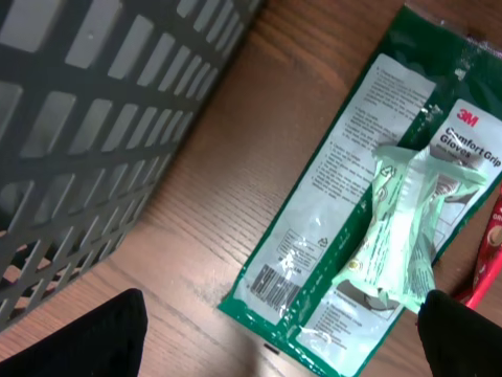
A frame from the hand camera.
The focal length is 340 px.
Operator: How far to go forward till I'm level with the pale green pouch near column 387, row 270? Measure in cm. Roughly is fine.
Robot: 12
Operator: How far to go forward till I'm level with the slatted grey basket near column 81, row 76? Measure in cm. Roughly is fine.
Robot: 5
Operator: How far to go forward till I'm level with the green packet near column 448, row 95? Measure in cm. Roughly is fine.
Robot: 19
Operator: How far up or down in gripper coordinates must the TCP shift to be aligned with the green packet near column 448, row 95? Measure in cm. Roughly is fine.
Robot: up by 2
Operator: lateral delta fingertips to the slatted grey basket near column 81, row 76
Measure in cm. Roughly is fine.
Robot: left by 7
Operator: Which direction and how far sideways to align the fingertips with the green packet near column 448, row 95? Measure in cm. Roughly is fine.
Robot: right by 13
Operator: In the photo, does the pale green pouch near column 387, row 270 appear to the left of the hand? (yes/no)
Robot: no
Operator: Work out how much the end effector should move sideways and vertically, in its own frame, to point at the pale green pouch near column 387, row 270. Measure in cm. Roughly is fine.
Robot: right by 8, down by 9
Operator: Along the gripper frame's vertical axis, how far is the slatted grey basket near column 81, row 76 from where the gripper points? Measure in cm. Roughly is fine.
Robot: up by 6
